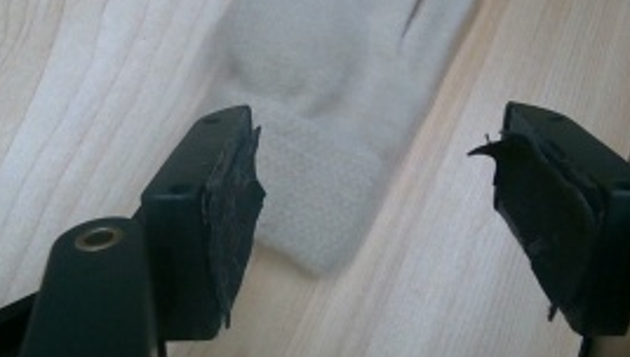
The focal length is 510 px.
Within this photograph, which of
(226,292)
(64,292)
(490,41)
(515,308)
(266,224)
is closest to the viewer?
(64,292)

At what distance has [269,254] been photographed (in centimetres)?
20.3

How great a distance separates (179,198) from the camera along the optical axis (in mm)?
78

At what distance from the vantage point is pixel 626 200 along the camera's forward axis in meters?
0.072

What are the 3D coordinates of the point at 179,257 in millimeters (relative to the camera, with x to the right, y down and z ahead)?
(-21, 12, 80)

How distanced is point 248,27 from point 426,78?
8.3 centimetres

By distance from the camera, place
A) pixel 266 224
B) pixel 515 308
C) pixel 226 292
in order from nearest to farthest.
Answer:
pixel 226 292 → pixel 266 224 → pixel 515 308

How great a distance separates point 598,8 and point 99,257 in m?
0.269

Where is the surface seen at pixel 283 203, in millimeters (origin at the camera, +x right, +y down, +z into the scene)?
(-12, 9, 192)

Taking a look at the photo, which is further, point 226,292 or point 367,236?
point 367,236

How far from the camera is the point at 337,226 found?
0.636 feet

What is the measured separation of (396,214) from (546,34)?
0.122 meters

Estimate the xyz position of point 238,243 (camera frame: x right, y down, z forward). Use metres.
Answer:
(-0.014, 0.012, 0.096)

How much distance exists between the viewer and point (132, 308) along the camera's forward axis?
0.063 m

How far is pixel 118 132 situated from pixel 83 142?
1.3 centimetres

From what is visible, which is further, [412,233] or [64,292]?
[412,233]

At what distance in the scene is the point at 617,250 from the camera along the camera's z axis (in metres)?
0.074

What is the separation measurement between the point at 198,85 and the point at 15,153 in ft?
0.240

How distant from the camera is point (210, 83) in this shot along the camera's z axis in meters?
0.216

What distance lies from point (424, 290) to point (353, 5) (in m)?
0.125

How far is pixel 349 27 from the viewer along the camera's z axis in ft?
0.710

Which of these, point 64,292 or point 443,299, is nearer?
point 64,292

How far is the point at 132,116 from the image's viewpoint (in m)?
0.209
